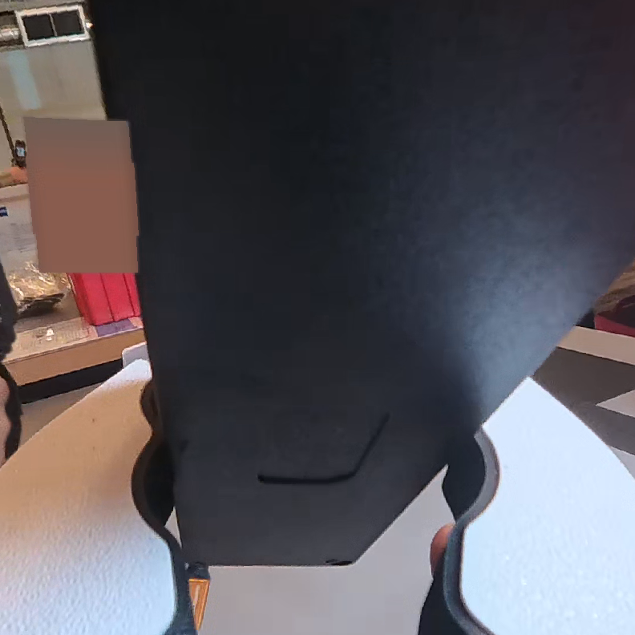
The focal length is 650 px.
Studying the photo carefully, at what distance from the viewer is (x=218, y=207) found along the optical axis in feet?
0.197

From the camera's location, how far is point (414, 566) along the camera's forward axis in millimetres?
352

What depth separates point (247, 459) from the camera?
98 millimetres

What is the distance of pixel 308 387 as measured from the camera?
0.084 meters

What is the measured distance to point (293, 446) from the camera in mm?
96

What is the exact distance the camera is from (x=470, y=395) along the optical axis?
0.087m

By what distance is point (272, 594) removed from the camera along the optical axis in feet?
1.145

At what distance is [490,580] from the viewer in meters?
0.074

